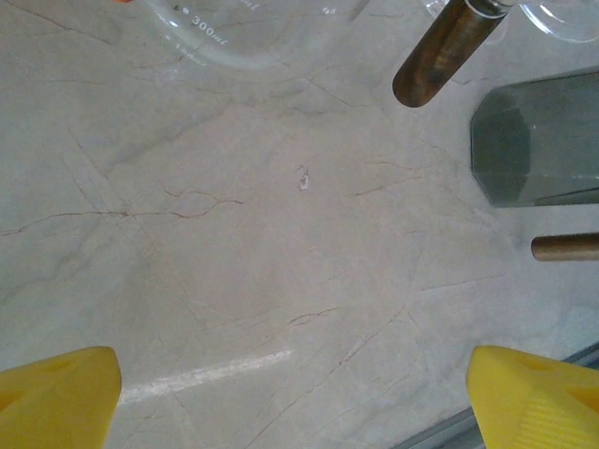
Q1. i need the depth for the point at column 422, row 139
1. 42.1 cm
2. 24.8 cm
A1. 2

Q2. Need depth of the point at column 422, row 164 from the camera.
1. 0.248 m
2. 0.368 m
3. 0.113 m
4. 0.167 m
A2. 1

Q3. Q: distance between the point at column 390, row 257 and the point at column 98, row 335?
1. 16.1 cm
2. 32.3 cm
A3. 1

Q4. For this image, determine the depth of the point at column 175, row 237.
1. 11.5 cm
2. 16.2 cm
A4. 2

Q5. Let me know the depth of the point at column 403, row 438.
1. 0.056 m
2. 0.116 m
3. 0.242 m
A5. 3

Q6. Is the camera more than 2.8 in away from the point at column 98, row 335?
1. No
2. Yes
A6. 2

